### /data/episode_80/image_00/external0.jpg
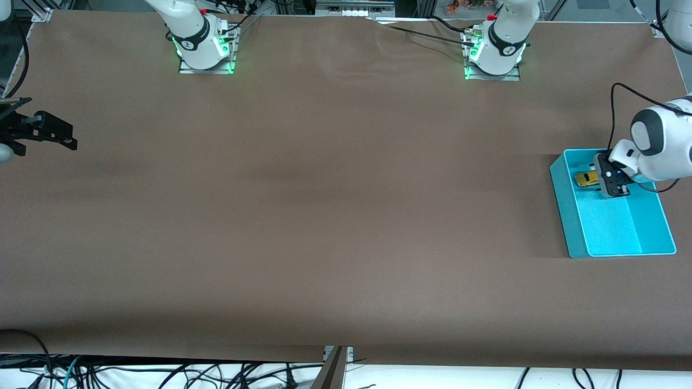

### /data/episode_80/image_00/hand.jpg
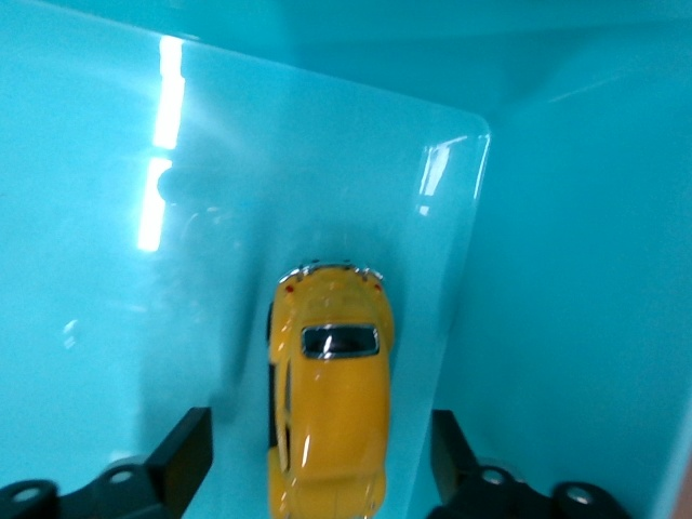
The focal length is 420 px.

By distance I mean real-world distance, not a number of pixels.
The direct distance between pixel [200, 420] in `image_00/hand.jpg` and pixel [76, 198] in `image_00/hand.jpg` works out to three inches.
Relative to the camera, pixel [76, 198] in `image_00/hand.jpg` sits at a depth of six inches.
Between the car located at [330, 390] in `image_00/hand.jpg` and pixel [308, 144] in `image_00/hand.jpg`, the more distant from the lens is pixel [308, 144] in `image_00/hand.jpg`.
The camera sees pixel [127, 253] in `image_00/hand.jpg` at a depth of six inches.
